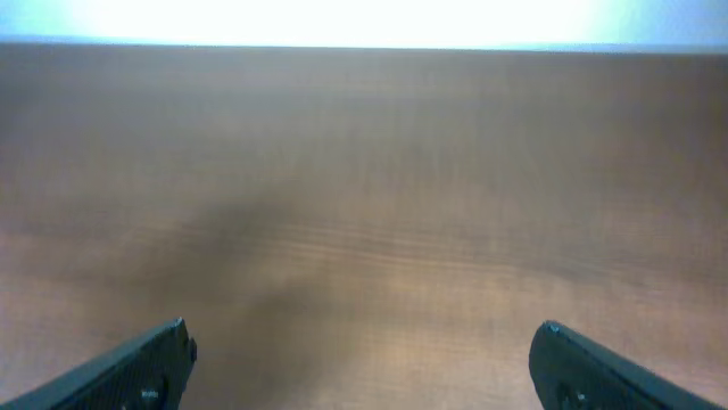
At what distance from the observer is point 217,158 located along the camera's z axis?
0.464 m

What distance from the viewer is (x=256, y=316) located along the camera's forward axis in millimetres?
309

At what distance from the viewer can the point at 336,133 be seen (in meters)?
0.491

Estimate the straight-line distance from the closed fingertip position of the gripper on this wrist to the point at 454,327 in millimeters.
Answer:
223

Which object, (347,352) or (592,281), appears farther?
(592,281)

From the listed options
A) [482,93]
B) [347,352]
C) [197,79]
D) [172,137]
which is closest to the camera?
[347,352]

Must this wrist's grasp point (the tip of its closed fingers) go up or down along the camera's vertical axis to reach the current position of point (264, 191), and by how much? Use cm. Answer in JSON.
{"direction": "up", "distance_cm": 4.8}

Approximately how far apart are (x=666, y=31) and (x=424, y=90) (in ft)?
1.188

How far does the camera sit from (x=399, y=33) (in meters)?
0.589

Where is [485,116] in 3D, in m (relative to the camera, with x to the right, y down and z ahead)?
(0.170, -0.119, 0.503)

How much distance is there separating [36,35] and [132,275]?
630mm

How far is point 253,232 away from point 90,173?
250 millimetres

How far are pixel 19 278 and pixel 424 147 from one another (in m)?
0.443

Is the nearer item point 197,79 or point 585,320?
point 585,320

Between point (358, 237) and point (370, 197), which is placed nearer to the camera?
point (358, 237)

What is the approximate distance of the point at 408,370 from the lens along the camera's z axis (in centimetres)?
27.3

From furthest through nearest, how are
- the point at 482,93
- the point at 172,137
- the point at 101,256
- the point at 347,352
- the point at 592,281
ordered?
the point at 482,93
the point at 172,137
the point at 101,256
the point at 592,281
the point at 347,352

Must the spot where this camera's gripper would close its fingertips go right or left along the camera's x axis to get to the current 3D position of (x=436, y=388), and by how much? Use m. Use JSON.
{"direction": "right", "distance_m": 0.054}

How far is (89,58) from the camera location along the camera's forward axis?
26.57 inches

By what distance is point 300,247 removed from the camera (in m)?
0.358

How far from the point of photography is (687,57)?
1.836 feet

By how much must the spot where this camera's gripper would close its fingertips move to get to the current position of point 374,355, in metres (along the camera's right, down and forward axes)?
(0.011, 0.082, 0.187)

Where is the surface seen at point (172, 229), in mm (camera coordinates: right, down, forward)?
(-197, 27, 383)

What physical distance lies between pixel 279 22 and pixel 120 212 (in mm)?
386

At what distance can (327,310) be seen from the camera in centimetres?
31.1

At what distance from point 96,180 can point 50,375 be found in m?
0.244

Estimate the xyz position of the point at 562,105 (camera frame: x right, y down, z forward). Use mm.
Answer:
(283, -138, 515)
